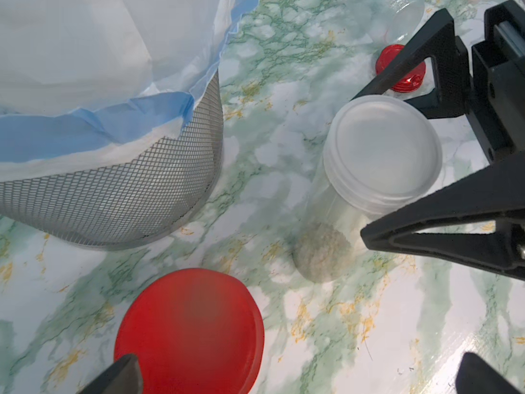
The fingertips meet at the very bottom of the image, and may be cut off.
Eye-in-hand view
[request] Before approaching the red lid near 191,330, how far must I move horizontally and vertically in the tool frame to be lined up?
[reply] 1.9in to the left, 1.6in down.
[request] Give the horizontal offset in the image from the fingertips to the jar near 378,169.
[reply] 1.6in to the right.
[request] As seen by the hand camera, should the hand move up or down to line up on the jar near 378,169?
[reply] Up.
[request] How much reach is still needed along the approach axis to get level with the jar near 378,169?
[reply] 3.1in.
